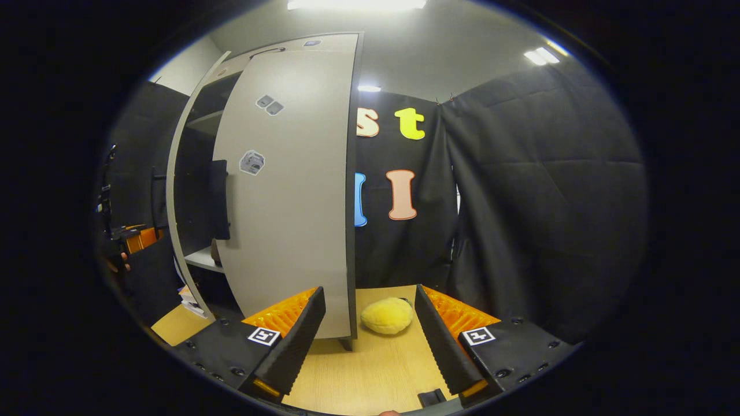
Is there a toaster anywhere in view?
No, no toaster in view.

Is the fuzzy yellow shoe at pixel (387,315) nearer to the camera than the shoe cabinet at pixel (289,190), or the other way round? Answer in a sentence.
The closer one is the shoe cabinet.

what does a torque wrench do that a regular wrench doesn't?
It lets you tighten a fastener to a specific torque.

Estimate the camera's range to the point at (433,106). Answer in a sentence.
It's about 105.5 cm away.

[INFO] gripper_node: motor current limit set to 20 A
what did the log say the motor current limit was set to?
The motor current limit was set to 20 A.

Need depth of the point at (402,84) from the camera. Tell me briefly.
Looks like 98.3 cm.

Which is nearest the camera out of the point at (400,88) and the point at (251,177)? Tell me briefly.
Closer: the point at (251,177)

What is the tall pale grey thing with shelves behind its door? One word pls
Cabinet

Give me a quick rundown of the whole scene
A gripper with black and orange fingers is over a light wooden surface, with a fuzzy yellow object between the fingers. A tall pale cabinet with stickers on its panel stands to the left. Black curtains hang behind, with colourful letter shapes on them.

